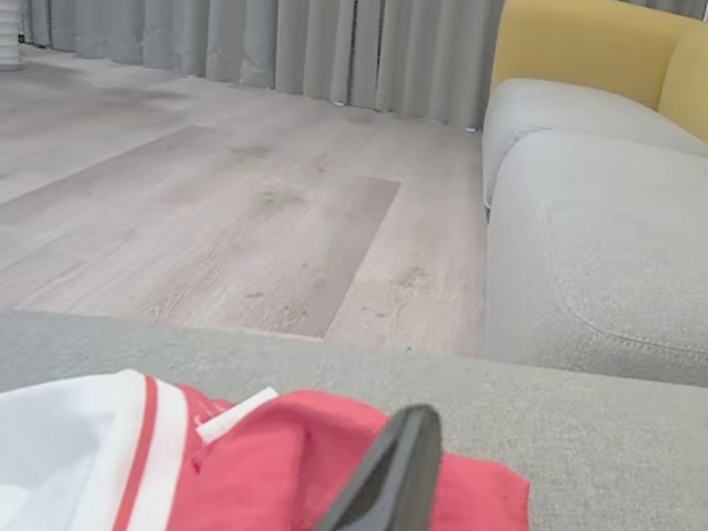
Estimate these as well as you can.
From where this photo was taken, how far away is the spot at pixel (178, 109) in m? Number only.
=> 2.99
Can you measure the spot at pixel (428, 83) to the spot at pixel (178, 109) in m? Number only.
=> 1.18
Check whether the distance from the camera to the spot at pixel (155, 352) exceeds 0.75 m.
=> no
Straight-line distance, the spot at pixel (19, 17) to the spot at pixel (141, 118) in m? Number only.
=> 0.70
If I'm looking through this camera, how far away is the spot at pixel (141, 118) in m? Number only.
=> 2.79
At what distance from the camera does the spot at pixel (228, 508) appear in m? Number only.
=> 0.20
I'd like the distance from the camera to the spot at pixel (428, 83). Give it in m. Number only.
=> 3.64
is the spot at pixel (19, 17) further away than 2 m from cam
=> yes
